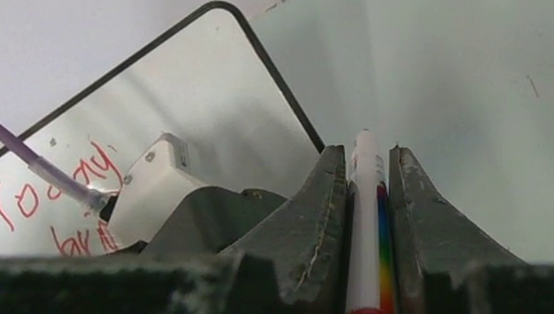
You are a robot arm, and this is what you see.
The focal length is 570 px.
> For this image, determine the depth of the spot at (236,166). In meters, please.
0.432 meters
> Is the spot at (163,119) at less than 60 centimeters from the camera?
yep
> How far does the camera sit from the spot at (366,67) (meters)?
0.555 meters
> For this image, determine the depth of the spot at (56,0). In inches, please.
30.5 inches
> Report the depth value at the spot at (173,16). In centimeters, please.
78.2 centimeters
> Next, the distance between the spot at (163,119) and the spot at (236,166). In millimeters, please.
65 millimeters
